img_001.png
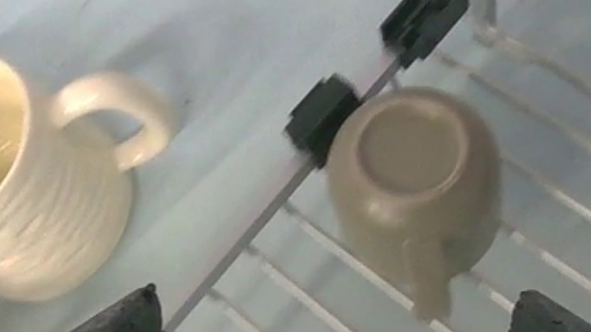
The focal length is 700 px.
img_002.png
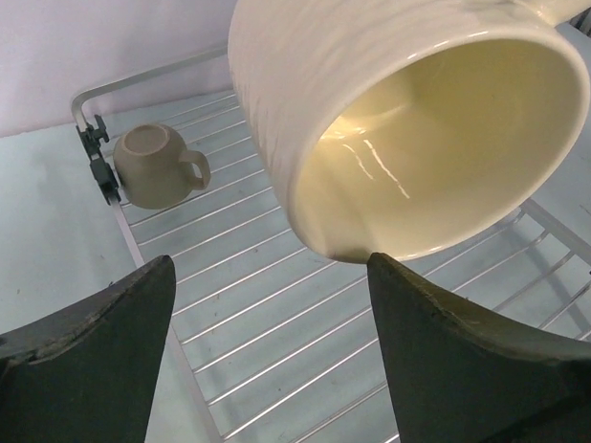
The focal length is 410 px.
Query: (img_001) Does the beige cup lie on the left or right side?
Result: right
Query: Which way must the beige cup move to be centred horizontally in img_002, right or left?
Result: right
